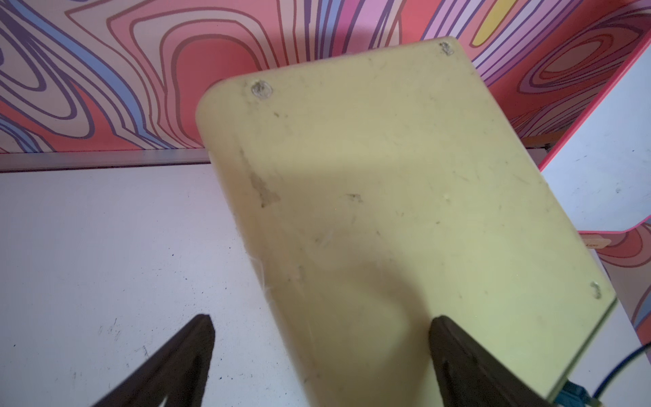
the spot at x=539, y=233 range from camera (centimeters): 13
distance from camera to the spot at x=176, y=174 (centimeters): 31
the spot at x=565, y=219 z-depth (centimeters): 14
